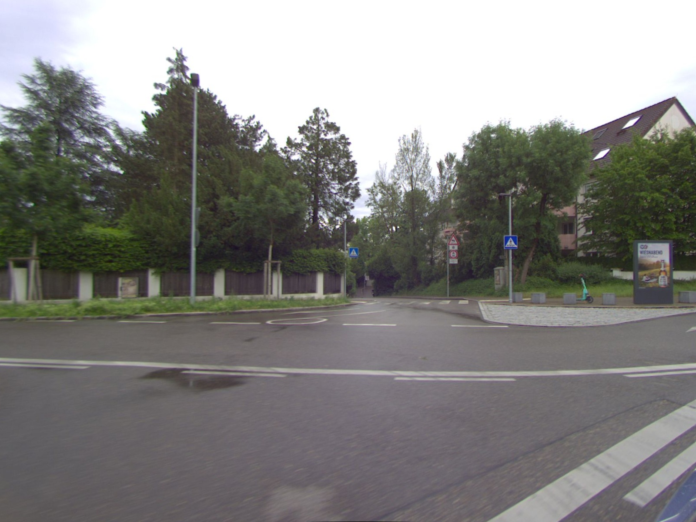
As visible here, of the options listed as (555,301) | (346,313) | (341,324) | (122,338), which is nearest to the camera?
(122,338)

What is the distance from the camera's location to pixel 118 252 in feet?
66.4

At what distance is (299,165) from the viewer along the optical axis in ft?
91.0

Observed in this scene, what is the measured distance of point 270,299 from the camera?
18.9m

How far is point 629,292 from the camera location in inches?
831

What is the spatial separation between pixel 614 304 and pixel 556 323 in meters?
7.36

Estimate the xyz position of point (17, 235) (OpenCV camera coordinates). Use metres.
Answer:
(-14.21, -1.06, 19.04)

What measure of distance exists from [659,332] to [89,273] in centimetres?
2170

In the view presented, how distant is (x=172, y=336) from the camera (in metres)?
9.65

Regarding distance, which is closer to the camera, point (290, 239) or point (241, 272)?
point (241, 272)

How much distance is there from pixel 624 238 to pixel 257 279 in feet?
80.4

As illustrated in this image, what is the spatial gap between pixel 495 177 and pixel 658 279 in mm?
11108

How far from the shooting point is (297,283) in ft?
80.1

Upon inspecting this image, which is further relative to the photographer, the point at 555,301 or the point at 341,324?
the point at 555,301

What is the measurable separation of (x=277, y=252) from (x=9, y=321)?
12211mm

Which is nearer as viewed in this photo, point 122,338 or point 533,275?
point 122,338

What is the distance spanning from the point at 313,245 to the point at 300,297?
17.2ft

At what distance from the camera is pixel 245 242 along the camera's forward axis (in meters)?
21.8

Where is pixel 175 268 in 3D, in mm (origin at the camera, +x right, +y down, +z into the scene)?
(-9038, 363, 23001)

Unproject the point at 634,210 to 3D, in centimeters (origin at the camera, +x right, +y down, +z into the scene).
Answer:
(2107, -360, 3105)

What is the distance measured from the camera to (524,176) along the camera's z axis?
23.6 meters

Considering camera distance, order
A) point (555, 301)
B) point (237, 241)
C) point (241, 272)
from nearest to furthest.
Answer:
point (555, 301) < point (237, 241) < point (241, 272)

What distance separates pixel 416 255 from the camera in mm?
43702
